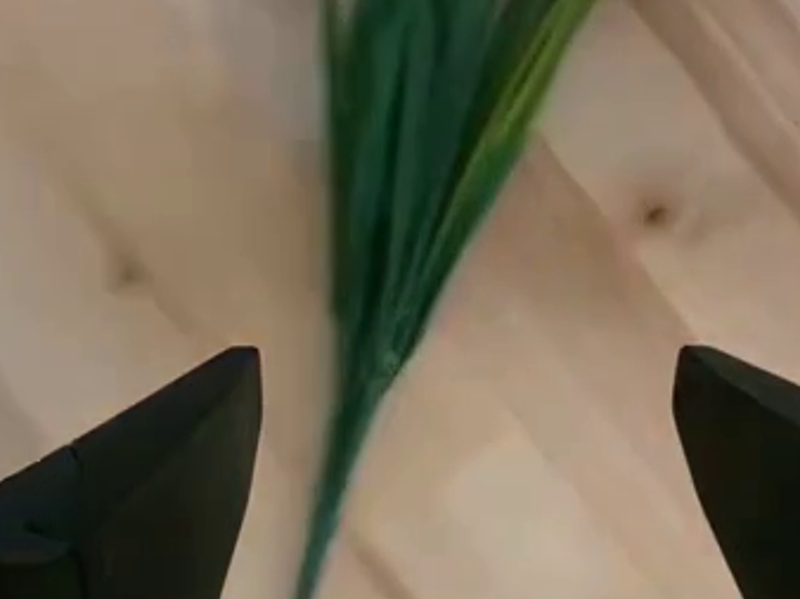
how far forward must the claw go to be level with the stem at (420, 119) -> The stem at (420, 119) is 6.0 cm ahead.
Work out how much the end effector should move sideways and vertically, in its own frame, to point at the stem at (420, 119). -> The gripper should go 0.9 cm to the left and 2.7 cm up.
